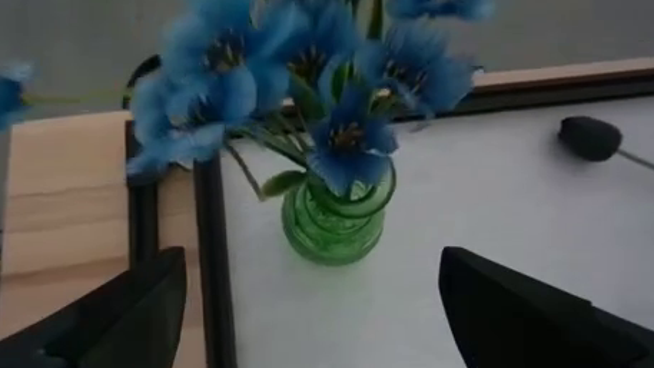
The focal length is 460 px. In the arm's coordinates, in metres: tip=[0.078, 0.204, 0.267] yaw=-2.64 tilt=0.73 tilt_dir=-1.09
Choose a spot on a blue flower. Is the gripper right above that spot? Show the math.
Blue flower: at (352, 135)
Going straight down, the gripper lands at: (285, 344)
Error right in the image ≈ 0.026 m
Error up in the image ≈ 0.076 m
Image right, in the arm's axes = (cos(yaw), sin(yaw)) = (cos(-2.64), sin(-2.64)) = (-0.877, -0.481)
Image up, in the arm's axes = (-sin(yaw), cos(yaw)) = (0.481, -0.877)
Move = error right × image right + error up × image up = 0.026 × (-0.877, -0.481) + 0.076 × (0.481, -0.877) = (0.014, -0.079) m
Target = tip + move = (0.078, 0.204) + (0.014, -0.079) = (0.092, 0.125) m
Distance to move = √(0.014² + (-0.079)²) = 0.080 m
Lined up (within 0.02 m)? 0.080 ≥ 0.02, so no
